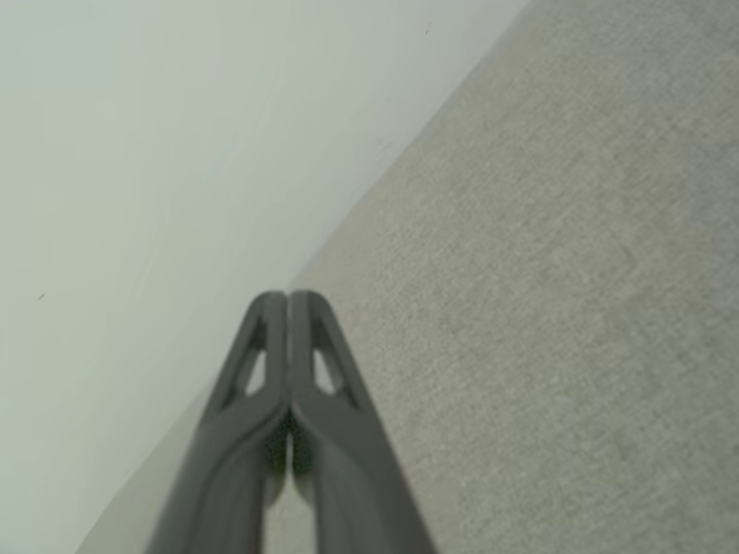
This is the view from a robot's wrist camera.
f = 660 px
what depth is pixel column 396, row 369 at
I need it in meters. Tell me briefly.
Relative to the camera, pixel column 396, row 369 sits at a depth of 0.299 meters.
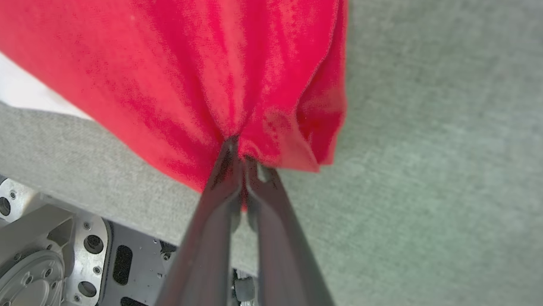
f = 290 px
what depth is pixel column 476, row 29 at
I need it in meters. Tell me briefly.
Relative to the camera, pixel column 476, row 29 sits at a depth of 0.067 meters.
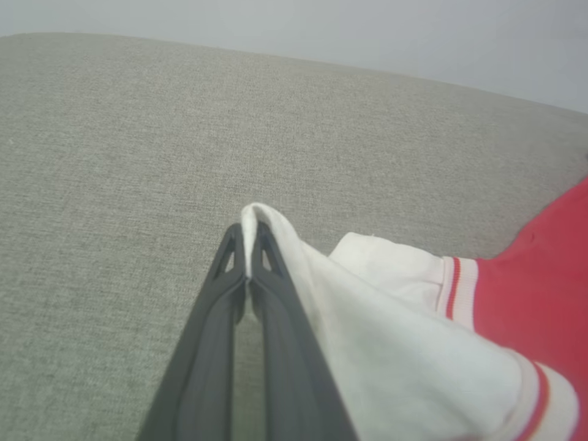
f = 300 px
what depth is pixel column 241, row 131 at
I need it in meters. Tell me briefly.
Relative to the camera, pixel column 241, row 131 sits at a depth of 0.223 meters.
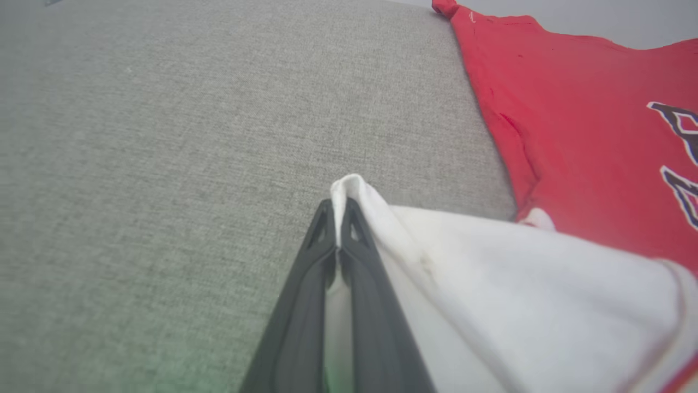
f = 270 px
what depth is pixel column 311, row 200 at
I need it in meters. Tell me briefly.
Relative to the camera, pixel column 311, row 200 sits at a depth of 0.110 meters.
